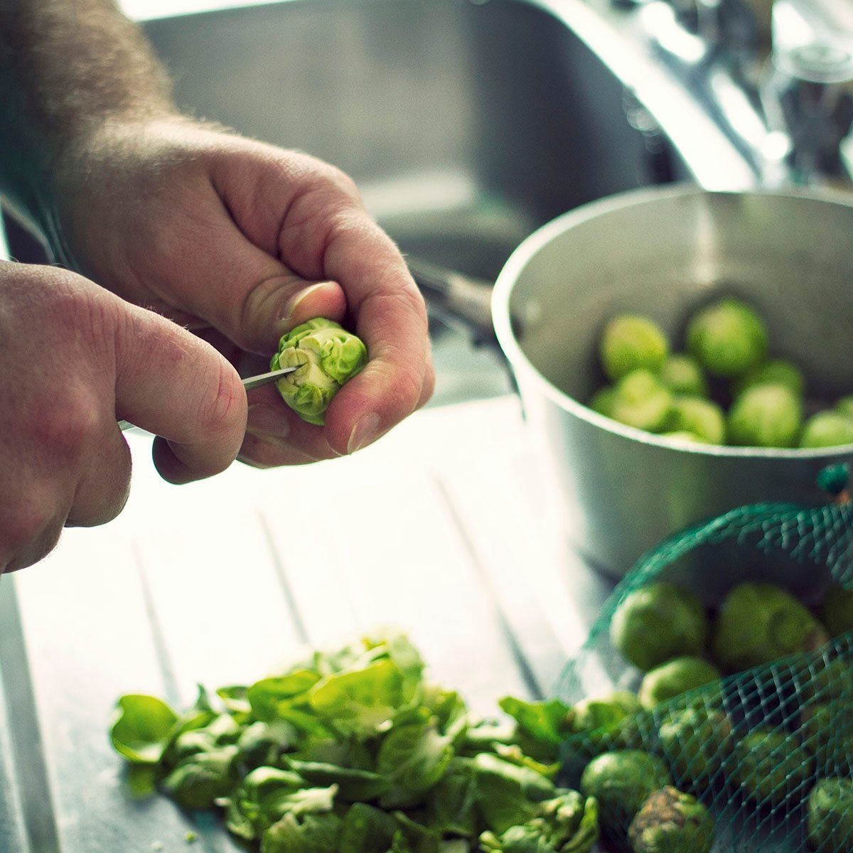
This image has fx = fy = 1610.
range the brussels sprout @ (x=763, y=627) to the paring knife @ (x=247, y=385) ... 8.2 in.
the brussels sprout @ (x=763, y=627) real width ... 1.4 in.
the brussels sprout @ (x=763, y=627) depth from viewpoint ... 21.6 in.
